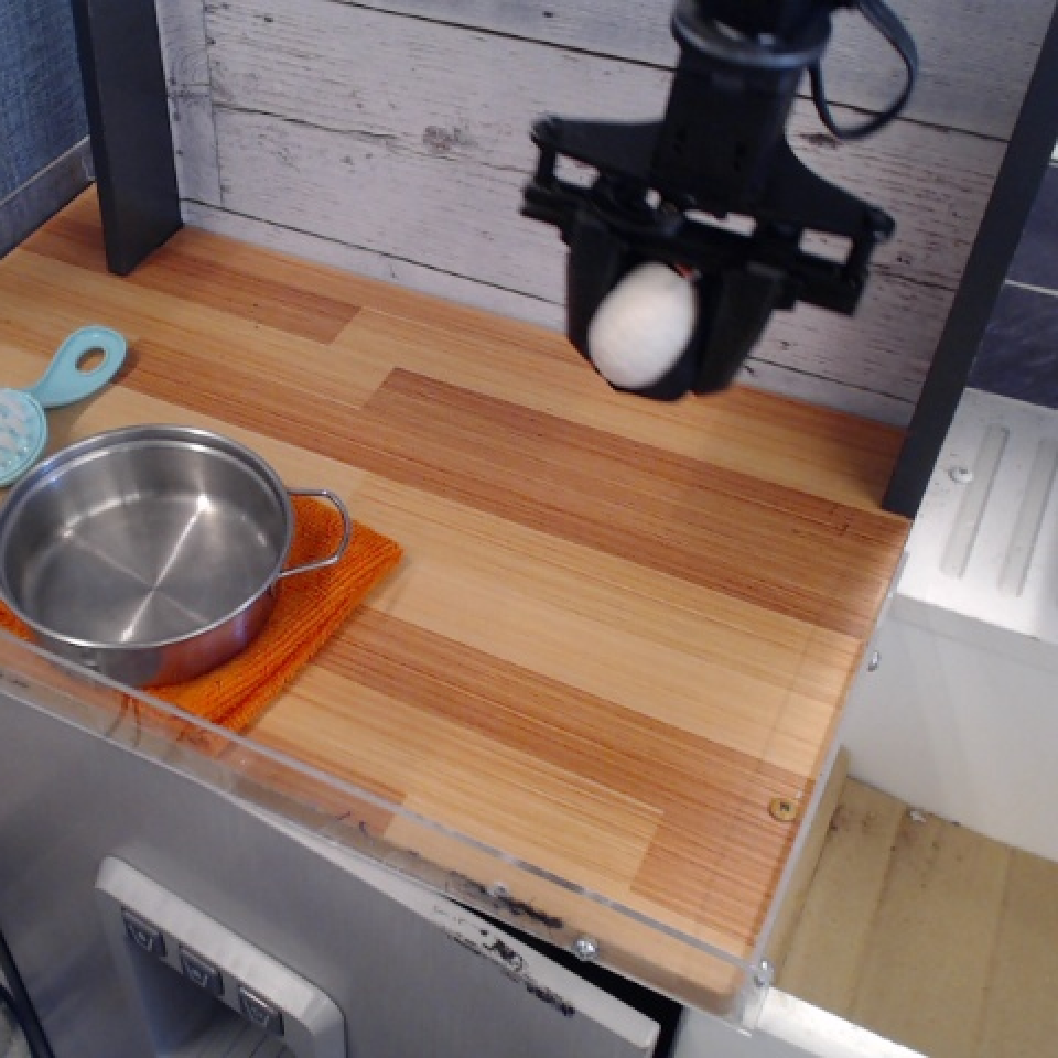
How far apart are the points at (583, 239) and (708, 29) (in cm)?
7.1
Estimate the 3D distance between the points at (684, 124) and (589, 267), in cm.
5.3
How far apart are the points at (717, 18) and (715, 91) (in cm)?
1.8
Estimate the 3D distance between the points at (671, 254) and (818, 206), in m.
0.043
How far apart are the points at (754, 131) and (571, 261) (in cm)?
6.7
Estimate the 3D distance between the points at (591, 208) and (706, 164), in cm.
3.7
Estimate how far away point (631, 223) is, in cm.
39.1
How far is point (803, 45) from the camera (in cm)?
33.5
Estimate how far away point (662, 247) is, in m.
0.392
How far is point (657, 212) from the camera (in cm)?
39.3
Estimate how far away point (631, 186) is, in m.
0.400
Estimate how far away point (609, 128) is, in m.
0.389
